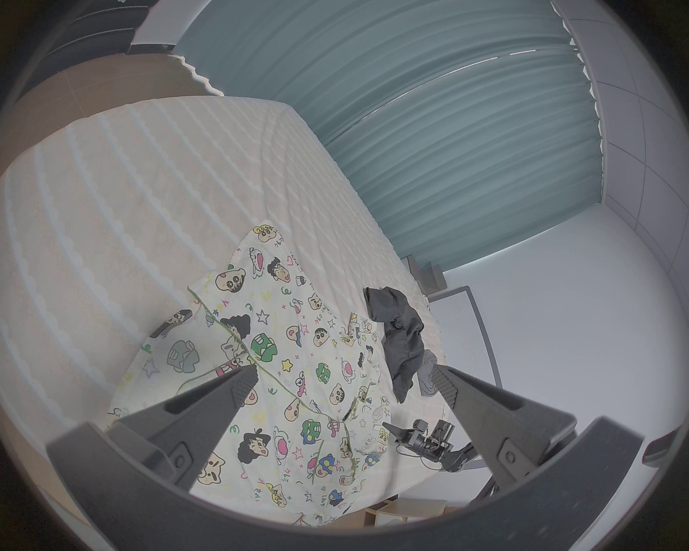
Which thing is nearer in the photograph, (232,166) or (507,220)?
(232,166)

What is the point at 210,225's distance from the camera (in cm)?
28.6

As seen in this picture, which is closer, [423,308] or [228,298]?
[228,298]

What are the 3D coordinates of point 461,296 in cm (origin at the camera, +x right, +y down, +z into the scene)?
(112.1, 21.5, 158.6)

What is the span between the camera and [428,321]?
1.204 m

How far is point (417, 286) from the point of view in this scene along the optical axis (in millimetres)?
1503

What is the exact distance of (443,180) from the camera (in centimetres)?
124.6

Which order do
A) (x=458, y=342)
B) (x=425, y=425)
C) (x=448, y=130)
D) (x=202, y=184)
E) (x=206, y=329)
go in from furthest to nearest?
(x=458, y=342), (x=448, y=130), (x=425, y=425), (x=202, y=184), (x=206, y=329)

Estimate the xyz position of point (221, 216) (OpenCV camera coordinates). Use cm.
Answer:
(-23.8, -11.2, 31.2)

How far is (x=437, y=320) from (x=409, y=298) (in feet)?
2.016

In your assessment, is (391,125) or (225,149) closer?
(225,149)

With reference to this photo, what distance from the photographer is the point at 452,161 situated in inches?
44.47

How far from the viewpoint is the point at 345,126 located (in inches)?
41.96

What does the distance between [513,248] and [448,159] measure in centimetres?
121.9

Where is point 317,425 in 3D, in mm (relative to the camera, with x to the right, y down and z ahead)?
(-53, 301, 303)

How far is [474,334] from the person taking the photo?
1.279 metres

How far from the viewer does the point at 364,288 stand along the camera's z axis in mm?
719

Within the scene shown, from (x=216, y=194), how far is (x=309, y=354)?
386mm

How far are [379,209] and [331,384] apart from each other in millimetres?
1414

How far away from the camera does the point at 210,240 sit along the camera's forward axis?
27.9 centimetres

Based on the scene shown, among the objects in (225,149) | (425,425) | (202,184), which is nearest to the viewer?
(202,184)

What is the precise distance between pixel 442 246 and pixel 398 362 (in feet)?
4.787

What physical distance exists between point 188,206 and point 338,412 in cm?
51.7
